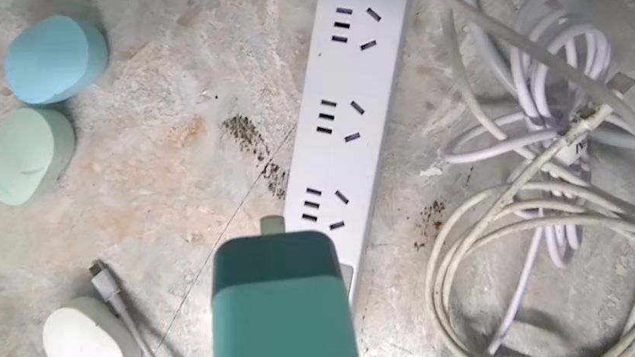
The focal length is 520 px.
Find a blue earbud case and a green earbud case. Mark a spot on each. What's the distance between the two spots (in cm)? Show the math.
Blue earbud case: at (55, 58), depth ≈ 29.6 cm
Green earbud case: at (27, 155), depth ≈ 30.3 cm
Gap across the image ≈ 5.5 cm
Depth gap = 30.3 - 29.6 = 0.7 cm
Total distance = √(gap across the image² + depth gap²) = √(5.5² + 0.7²) = 5.5 cm
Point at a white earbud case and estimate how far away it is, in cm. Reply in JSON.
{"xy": [87, 345], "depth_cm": 30.4}
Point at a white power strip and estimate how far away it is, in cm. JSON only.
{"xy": [338, 103], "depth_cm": 25.3}
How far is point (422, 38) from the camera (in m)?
0.271
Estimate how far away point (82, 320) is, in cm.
30.5
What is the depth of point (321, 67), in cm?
25.3
